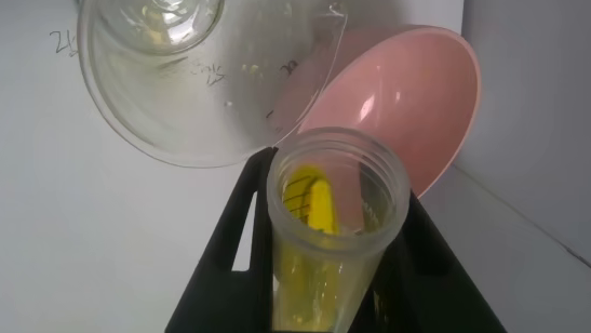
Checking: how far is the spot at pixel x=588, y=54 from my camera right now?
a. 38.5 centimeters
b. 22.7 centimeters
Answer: b
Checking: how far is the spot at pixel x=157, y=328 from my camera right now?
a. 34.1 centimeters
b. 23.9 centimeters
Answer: a
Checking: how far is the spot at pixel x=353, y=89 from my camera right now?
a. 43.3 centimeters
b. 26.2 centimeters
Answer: b
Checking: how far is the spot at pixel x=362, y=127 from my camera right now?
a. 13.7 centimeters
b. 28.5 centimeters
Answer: b
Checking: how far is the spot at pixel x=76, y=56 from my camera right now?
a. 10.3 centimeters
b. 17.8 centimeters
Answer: b
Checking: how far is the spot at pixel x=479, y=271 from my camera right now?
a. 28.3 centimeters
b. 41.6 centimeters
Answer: b
